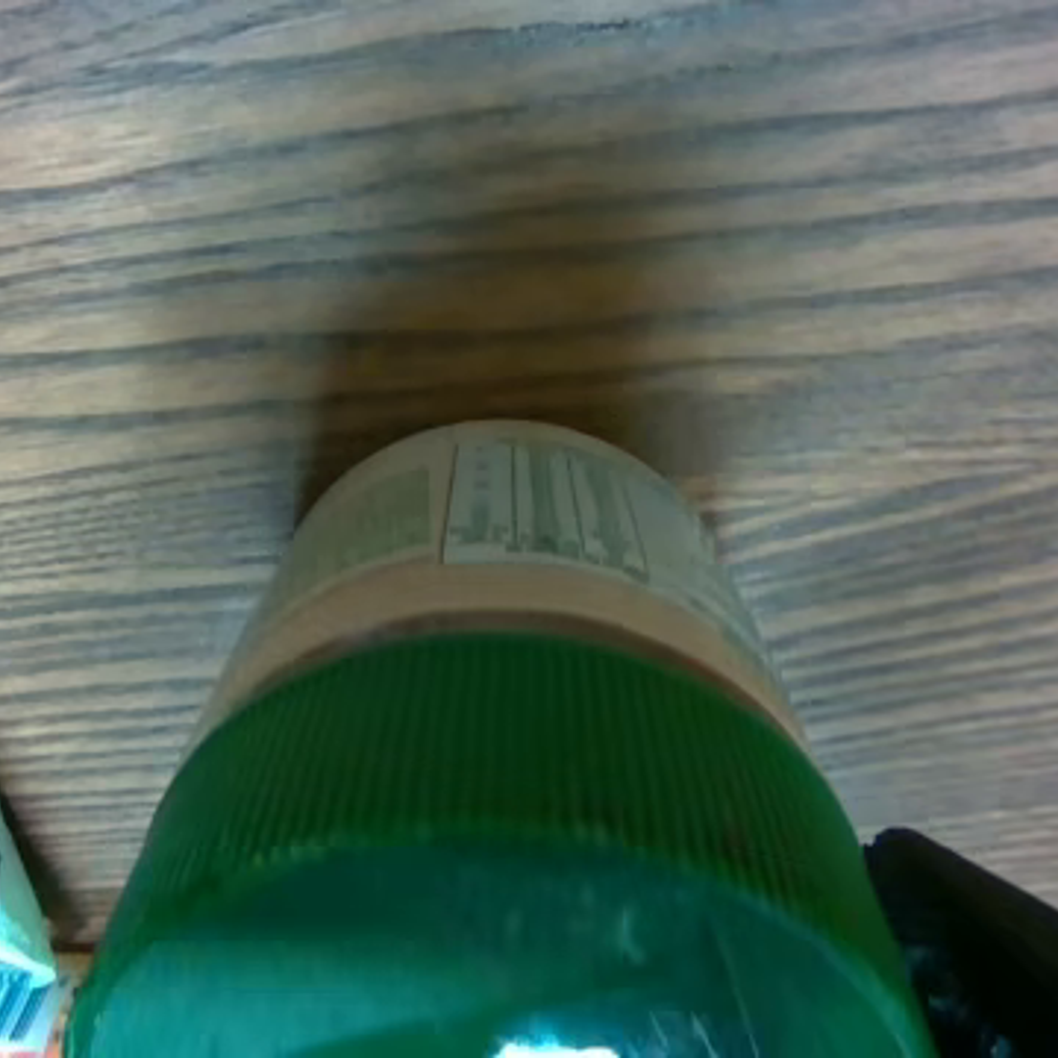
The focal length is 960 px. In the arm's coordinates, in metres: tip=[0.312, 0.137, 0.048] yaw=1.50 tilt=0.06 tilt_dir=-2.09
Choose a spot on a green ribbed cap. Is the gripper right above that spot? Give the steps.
Green ribbed cap: at (498, 853)
Going straight down, the gripper lands at: (446, 608)
Offset right in the picture ≈ 0.006 m
Offset up in the picture ≈ 0.028 m, after correcting for the viewing angle (in raw pixels, the point is below the landing spot)
Picture right, in the arm's axes = (cos(yaw), sin(yaw)) = (cos(1.50), sin(1.50)) = (0.071, 0.997)
Picture up, in the arm's axes = (-sin(yaw), cos(yaw)) = (-0.997, 0.071)
Move = offset right × picture right + offset up × picture up = 0.006 × (0.071, 0.997) + 0.028 × (-0.997, 0.071) = (-0.027, 0.008) m
Goal = tip + move = (0.312, 0.137) + (-0.027, 0.008) = (0.285, 0.145) m
Length of the move = √((-0.027)² + 0.008²) = 0.028 m
Lined up (within 0.02 m)? 0.028 ≥ 0.02, so no
